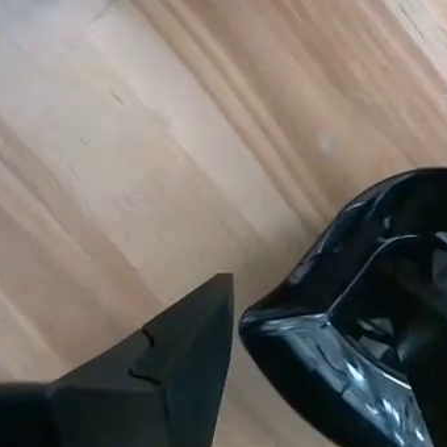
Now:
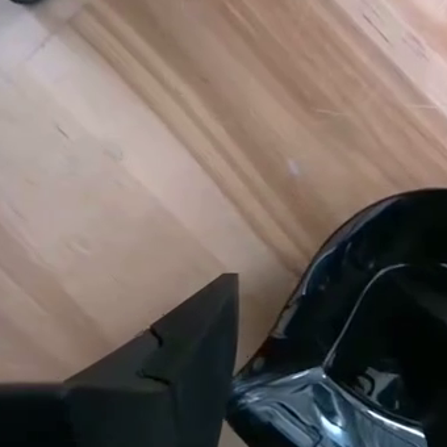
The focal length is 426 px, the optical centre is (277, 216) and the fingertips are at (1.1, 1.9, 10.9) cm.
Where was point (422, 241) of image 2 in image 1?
[434, 215]
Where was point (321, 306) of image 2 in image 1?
[338, 264]
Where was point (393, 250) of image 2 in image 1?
[407, 221]
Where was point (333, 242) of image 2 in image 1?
[350, 210]
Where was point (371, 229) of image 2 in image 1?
[385, 201]
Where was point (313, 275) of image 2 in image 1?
[329, 238]
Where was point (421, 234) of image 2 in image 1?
[433, 210]
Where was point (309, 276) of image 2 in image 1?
[326, 238]
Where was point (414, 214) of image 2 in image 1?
[427, 190]
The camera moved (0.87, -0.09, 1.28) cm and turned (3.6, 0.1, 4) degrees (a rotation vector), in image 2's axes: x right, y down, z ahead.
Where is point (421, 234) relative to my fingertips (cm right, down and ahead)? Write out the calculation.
Match in image 1: (433, 210)
Lens distortion: small, but the parallax is too slight for a reliable depth
Depth by eye ≈ 11.1 cm
Right of the camera = (x - centre x) · depth / focal length = (421 - 277) · 11.1 / 426 = 3.8 cm
Down from the camera = (y - centre y) · depth / focal length = (234 - 216) · 11.1 / 426 = 0.5 cm
Offset = (right, down, depth) - fingertips = (3.8, 0.5, 11.1) - (1.1, 1.9, 10.9) = (2.7, -1.4, 0.2) cm
Would the fingertips close on that exact spot? maybe
